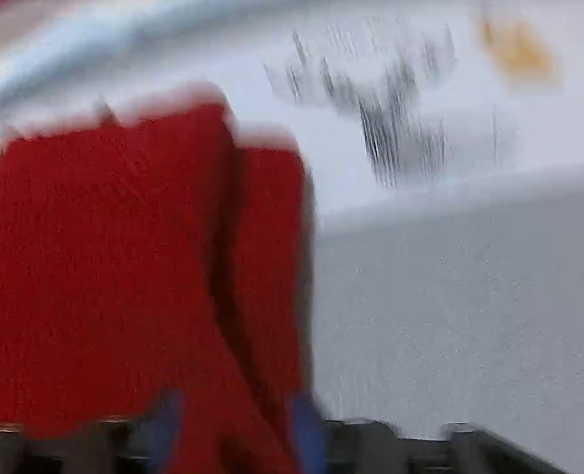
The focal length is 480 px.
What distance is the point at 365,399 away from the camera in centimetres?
25.7

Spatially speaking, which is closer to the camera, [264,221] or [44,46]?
[264,221]

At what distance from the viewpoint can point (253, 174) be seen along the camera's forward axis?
31.5cm

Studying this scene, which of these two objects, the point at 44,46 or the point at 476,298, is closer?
the point at 476,298

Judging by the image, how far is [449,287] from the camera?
0.954ft

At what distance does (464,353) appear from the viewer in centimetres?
26.1

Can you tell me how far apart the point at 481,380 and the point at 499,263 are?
0.268 feet

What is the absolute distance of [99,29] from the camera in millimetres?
703

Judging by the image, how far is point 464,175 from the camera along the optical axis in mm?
347

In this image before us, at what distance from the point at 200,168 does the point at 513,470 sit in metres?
0.250

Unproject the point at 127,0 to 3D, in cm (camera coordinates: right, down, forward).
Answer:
(-27.6, -42.5, 75.2)

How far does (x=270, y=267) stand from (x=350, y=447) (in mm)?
191

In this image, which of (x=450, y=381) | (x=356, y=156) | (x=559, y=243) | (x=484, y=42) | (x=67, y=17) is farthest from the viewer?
(x=67, y=17)

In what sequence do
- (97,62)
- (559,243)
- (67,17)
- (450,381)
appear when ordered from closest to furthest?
(450,381), (559,243), (97,62), (67,17)

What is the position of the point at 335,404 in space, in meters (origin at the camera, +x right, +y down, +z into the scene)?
(0.026, 0.093, 0.260)

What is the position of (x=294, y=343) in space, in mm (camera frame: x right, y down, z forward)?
(2, 57, 256)

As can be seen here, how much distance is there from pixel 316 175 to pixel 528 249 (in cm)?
17.1

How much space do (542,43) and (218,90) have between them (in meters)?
0.356

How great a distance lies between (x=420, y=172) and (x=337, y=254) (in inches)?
3.79

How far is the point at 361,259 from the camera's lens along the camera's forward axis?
32.0cm

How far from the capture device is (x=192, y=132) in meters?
0.310

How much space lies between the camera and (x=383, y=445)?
0.279ft

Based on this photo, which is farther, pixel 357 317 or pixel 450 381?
pixel 357 317
